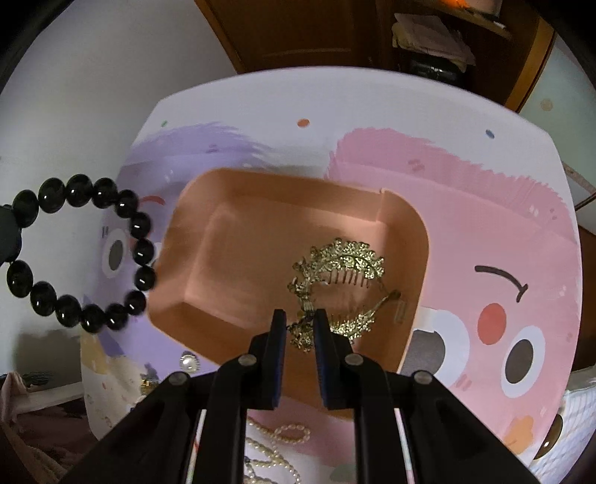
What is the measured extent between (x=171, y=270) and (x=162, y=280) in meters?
0.01

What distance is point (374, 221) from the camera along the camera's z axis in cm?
16.3

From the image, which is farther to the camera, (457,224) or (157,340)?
(157,340)

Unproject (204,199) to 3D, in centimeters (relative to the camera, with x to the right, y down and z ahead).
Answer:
(-7.9, -4.8, 17.5)

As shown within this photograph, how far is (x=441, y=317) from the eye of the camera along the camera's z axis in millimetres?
141

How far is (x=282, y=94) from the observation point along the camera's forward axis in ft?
0.71

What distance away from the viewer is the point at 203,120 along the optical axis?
0.24 meters

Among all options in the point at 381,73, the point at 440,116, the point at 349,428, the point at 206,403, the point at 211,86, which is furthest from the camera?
the point at 211,86

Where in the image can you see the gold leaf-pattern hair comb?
[343, 268]

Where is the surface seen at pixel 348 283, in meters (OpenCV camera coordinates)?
(0.035, 0.019, 0.157)

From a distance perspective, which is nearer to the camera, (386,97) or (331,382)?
(331,382)

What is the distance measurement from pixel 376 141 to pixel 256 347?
0.629ft

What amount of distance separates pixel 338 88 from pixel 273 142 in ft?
0.34

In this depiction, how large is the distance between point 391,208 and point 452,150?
0.381 ft

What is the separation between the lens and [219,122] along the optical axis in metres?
0.23

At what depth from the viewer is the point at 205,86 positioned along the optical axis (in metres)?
0.26

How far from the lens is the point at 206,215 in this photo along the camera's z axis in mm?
186

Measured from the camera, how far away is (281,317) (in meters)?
0.11
